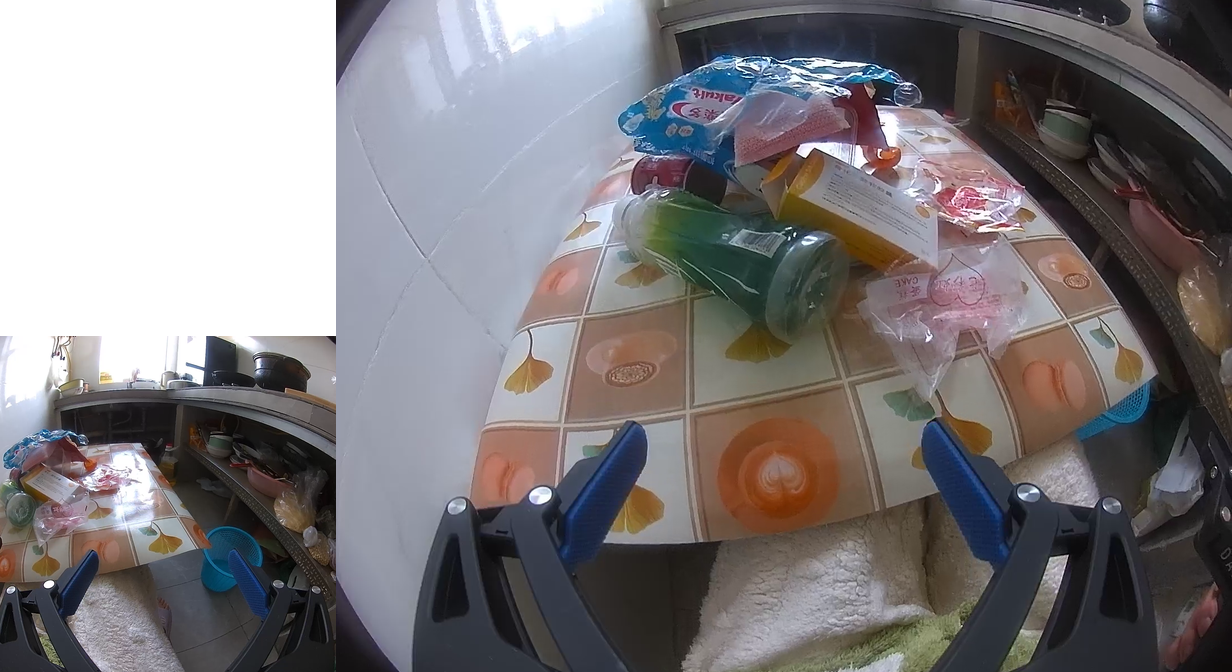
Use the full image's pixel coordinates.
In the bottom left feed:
the blue basket at (218,570) camera range - 49 centimetres
camera depth of the spot at pixel (54,406) - 84 centimetres
the spot at pixel (67,456) depth from viewpoint - 35 centimetres
distance camera to the spot at pixel (142,556) - 22 centimetres
viewer distance to the spot at pixel (77,580) - 7 centimetres
